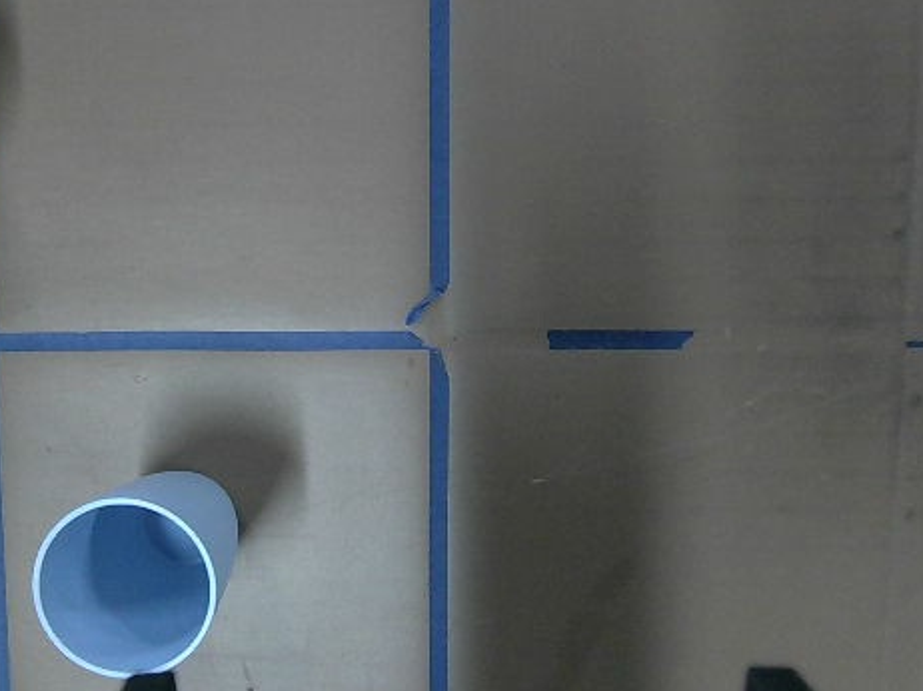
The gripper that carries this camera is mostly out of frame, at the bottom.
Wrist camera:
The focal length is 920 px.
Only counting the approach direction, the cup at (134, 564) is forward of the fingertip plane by 12.1 in.
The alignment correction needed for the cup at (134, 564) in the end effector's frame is 5.7 in to the left and 3.4 in down.
